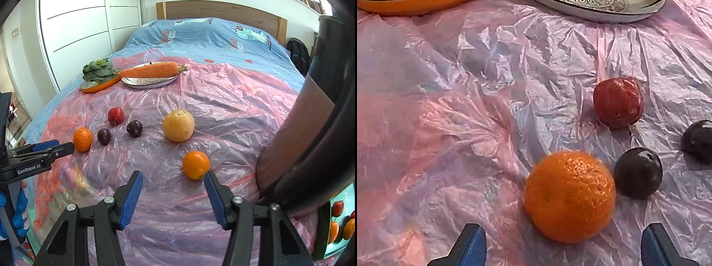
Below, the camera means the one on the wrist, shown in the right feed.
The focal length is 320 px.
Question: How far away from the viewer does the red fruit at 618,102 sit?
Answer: Approximately 19.9 centimeters

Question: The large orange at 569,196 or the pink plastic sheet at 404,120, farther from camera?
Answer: The pink plastic sheet

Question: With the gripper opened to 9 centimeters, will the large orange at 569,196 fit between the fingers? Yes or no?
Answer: Yes

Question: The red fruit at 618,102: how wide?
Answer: Approximately 3.4 centimeters

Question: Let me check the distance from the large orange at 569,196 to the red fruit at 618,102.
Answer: Approximately 8.3 centimeters

